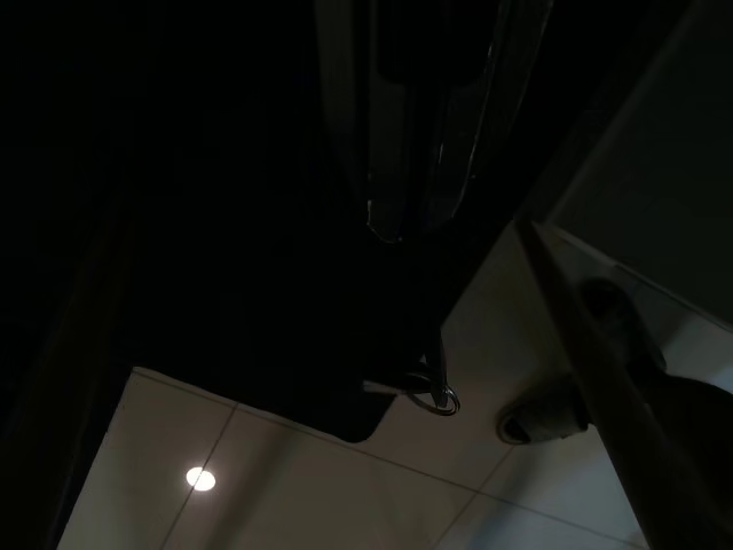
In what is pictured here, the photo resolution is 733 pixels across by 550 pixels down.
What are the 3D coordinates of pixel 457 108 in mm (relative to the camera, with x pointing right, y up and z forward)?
(14, 26, 68)

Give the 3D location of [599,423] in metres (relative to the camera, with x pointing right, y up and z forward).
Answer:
(0.219, -0.131, 0.427)

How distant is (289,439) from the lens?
2.927 feet

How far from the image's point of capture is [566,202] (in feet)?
2.361

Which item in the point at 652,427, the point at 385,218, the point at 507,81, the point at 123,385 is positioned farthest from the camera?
the point at 123,385

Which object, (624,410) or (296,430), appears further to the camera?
(296,430)

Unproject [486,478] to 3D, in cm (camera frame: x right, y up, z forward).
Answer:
(26.4, -42.8, 100.3)

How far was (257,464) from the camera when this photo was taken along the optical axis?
913mm

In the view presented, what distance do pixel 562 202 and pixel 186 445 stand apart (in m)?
0.811

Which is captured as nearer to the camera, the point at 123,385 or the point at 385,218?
the point at 385,218

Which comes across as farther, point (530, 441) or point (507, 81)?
point (530, 441)

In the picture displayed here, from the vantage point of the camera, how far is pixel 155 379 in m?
0.804

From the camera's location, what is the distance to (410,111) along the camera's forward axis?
68 mm

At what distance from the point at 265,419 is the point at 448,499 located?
0.465m

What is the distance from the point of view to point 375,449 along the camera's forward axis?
93.3 cm

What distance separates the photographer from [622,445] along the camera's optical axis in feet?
1.288

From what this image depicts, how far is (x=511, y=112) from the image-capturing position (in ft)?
0.232

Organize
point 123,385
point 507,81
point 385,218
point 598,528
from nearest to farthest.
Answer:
1. point 507,81
2. point 385,218
3. point 123,385
4. point 598,528

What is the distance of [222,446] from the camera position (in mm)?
885

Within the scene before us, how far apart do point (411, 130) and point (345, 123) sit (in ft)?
0.037

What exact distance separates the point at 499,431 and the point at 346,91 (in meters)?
0.974

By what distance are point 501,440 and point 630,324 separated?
35.1 centimetres

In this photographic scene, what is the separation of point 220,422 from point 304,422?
15.7cm
